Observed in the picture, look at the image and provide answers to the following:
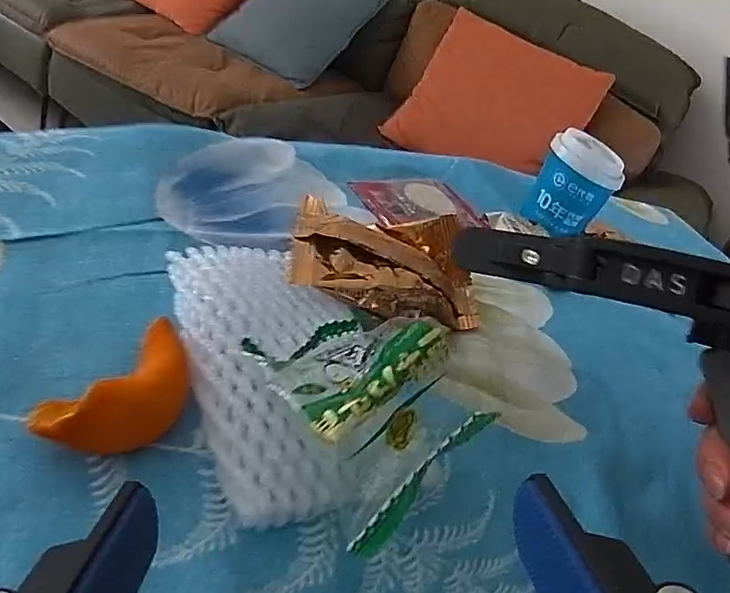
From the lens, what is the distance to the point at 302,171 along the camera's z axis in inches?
13.41

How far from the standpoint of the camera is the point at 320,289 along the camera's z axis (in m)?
0.228

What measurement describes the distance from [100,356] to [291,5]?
4.740ft

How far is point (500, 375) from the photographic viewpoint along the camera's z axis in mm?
264

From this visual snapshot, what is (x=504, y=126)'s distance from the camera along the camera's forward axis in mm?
1222

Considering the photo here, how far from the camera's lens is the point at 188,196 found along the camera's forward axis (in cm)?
28.0

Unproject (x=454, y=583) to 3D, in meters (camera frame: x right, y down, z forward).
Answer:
(0.031, 0.094, 0.173)

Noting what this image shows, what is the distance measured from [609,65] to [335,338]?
137.4 centimetres

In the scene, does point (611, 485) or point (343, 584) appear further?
point (611, 485)

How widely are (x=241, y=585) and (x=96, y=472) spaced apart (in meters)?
0.056

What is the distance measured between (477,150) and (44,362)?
1169mm

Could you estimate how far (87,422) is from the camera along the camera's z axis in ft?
0.492

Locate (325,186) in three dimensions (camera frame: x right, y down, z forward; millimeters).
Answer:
(-23, -65, 339)

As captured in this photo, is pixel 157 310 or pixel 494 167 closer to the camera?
pixel 157 310

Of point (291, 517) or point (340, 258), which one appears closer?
point (291, 517)

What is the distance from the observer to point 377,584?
0.541ft

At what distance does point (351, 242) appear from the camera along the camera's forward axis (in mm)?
245

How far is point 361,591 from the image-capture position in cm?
16.1

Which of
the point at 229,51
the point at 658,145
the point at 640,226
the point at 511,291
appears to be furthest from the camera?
the point at 229,51

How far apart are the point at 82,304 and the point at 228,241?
3.19 inches

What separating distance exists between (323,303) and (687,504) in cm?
20.5

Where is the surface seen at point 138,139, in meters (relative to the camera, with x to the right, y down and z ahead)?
(-0.126, -0.090, 0.299)

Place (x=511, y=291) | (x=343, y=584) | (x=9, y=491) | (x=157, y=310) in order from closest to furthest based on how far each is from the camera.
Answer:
(x=9, y=491) → (x=343, y=584) → (x=157, y=310) → (x=511, y=291)
